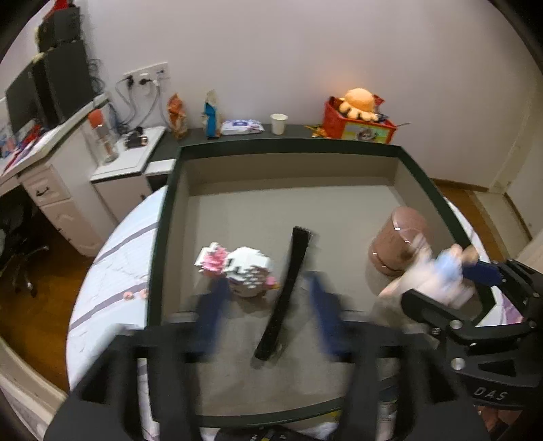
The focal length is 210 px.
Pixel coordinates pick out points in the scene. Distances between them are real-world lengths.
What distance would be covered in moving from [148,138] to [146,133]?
0.283 ft

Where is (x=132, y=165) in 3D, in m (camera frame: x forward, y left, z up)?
(0.730, 0.565, 0.245)

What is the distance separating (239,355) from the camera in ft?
0.437

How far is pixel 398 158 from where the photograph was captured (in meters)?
0.237

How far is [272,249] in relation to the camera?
7.55 inches

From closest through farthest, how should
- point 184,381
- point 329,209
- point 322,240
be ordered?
point 184,381 < point 322,240 < point 329,209

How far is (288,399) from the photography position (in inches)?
4.40

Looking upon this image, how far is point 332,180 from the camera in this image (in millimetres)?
252

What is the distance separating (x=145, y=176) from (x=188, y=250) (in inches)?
29.56

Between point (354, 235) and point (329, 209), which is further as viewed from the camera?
point (329, 209)

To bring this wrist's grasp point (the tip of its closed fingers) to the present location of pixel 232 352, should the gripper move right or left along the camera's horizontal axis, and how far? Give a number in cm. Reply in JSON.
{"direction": "left", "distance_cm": 2.5}

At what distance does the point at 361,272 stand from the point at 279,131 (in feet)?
2.960

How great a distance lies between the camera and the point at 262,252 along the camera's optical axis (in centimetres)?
18.9

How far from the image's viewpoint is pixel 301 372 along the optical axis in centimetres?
12.6

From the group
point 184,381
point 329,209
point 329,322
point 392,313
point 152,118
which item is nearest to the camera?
point 184,381

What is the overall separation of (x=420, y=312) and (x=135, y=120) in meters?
1.275

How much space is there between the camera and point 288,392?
115 mm

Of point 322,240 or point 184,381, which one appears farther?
point 322,240

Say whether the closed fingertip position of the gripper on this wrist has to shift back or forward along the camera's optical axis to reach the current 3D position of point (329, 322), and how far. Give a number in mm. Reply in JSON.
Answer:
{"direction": "back", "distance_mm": 57}

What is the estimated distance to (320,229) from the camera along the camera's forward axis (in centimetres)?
20.8

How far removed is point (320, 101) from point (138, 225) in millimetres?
1062

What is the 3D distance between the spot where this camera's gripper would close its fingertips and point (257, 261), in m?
0.013

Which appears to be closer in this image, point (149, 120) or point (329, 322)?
point (329, 322)

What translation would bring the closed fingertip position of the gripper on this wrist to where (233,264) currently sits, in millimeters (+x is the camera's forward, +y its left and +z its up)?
(5, 22, 8)

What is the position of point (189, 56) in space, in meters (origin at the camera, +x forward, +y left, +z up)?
(0.685, 0.351, 0.763)

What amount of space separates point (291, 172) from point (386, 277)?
15.9 centimetres

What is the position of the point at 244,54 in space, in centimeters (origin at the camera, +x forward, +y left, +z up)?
(71.9, 10.0, 76.7)
